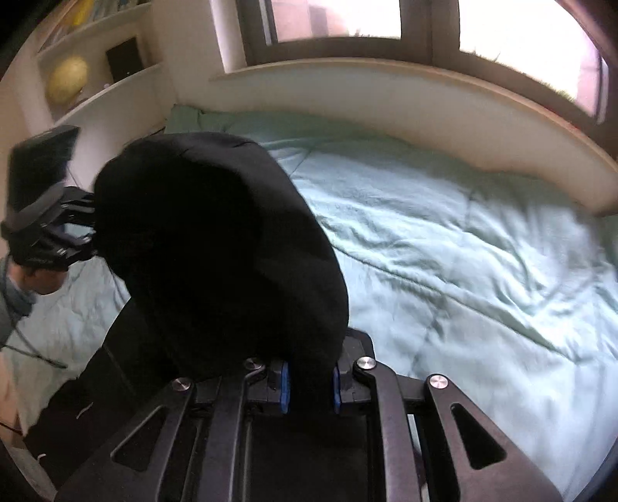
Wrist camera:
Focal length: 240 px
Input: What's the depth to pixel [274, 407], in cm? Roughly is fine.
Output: 6 cm.
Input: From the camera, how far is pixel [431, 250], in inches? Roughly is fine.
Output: 14 in.
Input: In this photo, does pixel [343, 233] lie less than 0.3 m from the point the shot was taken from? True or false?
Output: False.
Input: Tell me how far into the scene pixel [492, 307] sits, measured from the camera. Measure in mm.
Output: 270 mm.
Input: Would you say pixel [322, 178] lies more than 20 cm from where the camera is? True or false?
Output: True.
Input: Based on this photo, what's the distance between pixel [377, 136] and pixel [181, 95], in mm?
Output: 915 mm.
